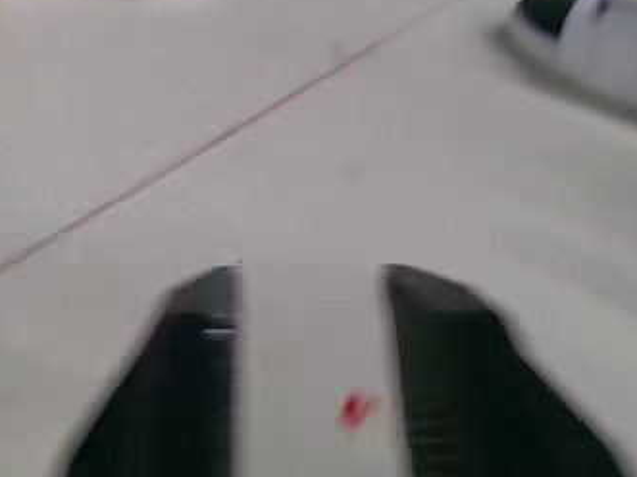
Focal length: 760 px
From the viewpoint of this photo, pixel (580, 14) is 39.9 centimetres away.
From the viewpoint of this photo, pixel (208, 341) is 7.7 centimetres away.
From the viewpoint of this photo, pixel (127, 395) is 7.1 centimetres away.
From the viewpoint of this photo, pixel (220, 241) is 28.3 centimetres away.
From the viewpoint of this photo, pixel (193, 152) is 33.0 centimetres away.
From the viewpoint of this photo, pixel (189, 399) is 7.0 centimetres away.
